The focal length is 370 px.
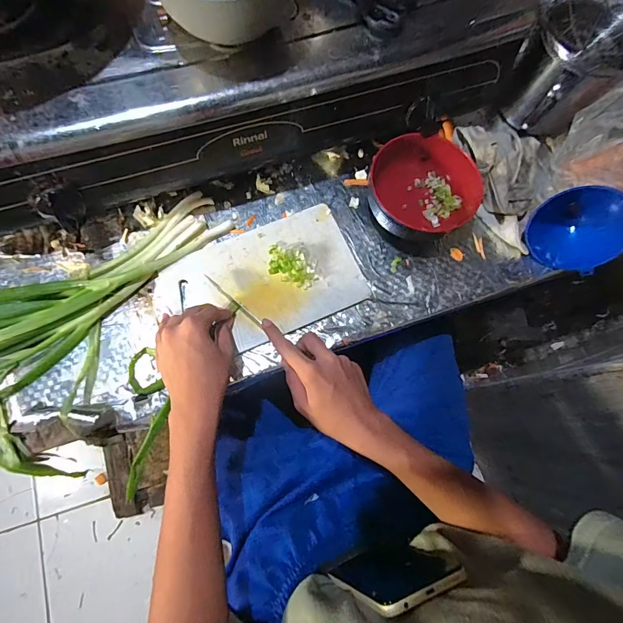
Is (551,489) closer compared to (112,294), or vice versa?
(112,294)

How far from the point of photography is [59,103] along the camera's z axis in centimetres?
34.4

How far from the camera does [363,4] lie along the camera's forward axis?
40.2 centimetres

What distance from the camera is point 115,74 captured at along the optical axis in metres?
0.359

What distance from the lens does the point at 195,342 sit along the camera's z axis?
1.225ft

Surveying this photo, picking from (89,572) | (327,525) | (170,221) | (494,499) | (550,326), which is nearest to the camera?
(494,499)

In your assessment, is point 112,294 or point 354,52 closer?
point 354,52

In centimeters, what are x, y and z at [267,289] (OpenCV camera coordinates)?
(-5.8, -2.9, 47.7)

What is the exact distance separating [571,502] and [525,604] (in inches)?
20.84

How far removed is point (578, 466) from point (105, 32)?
2.811 ft

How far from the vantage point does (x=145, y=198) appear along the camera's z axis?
1.636 ft

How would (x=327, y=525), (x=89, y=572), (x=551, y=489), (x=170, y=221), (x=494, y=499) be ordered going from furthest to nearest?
(x=89, y=572) > (x=551, y=489) > (x=170, y=221) > (x=327, y=525) > (x=494, y=499)

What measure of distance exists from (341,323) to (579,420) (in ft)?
1.302

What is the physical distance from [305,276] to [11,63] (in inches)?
14.53

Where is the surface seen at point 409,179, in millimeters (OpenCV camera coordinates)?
(138, -188, 533)

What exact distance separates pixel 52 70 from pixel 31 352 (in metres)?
0.310

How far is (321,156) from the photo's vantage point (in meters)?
0.546

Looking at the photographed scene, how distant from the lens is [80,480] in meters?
0.957

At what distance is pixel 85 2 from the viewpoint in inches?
14.79

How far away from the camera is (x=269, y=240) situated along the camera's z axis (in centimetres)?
49.5

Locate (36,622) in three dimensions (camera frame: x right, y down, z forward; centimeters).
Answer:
(-67.2, 75.9, 88.1)

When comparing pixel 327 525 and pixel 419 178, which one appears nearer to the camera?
pixel 327 525

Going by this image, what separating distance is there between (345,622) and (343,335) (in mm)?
287
